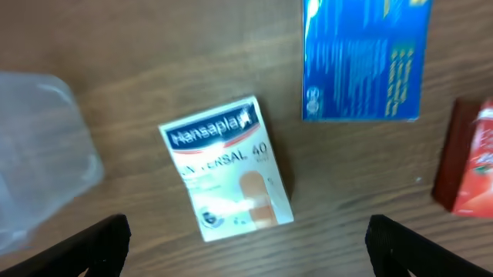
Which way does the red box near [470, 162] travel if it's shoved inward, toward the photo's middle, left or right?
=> left
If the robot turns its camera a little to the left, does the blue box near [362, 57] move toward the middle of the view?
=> no
